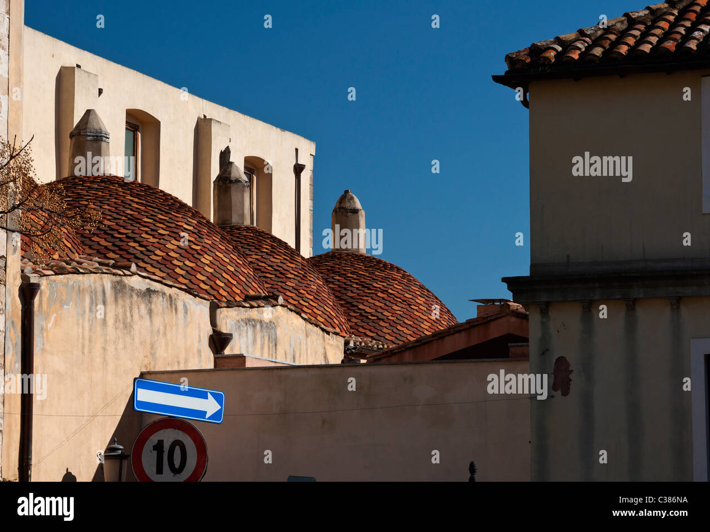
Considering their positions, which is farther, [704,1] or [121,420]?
[121,420]

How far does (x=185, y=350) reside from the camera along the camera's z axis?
1437 inches

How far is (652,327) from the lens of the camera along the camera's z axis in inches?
903

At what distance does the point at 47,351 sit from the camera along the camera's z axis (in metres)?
30.7

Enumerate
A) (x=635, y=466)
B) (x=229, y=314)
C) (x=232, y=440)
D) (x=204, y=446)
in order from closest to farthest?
(x=204, y=446)
(x=635, y=466)
(x=232, y=440)
(x=229, y=314)

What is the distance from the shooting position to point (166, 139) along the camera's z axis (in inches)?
2149

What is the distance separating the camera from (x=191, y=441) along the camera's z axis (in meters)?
17.1

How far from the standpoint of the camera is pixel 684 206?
23175 millimetres

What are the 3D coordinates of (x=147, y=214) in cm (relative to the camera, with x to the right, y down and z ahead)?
(-334, -84, 4050)

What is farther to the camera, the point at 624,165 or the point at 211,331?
the point at 211,331

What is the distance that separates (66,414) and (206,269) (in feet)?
28.3

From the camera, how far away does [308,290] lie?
47.5m

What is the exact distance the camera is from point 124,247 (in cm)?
3825

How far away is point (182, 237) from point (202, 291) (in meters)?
1.99

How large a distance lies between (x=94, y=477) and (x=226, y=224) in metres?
18.5

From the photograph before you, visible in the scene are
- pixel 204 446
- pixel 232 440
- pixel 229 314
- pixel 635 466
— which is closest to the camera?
pixel 204 446

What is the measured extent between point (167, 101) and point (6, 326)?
25746 millimetres

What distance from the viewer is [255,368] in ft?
110

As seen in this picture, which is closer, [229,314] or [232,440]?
[232,440]

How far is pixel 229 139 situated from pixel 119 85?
8.06 meters

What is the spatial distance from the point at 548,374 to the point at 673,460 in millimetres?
1531

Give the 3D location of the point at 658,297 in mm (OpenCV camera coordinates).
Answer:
(2756, 284, 22847)

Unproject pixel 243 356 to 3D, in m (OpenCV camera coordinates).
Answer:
(-1.58, 1.30, 35.90)
